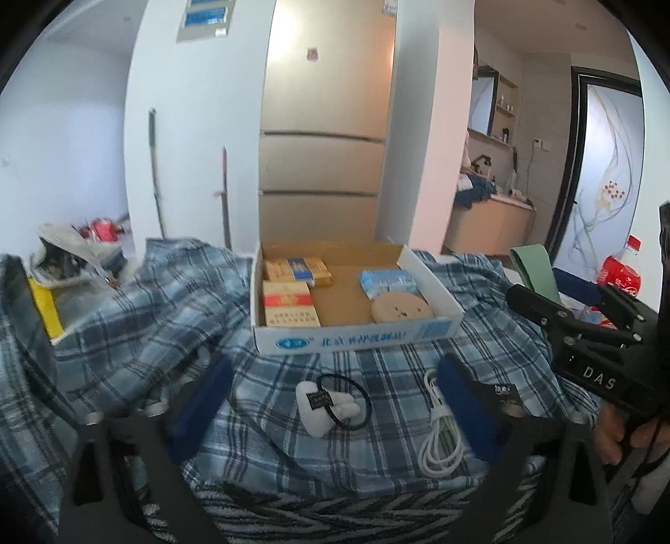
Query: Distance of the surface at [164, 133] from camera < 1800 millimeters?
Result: yes
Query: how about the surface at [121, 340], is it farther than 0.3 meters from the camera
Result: no
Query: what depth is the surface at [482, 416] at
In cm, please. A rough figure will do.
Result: 7 centimeters
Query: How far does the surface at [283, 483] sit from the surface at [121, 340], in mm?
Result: 200 millimeters
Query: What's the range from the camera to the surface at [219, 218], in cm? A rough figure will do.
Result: 144 centimeters
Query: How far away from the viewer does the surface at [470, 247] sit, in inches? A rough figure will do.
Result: 57 inches
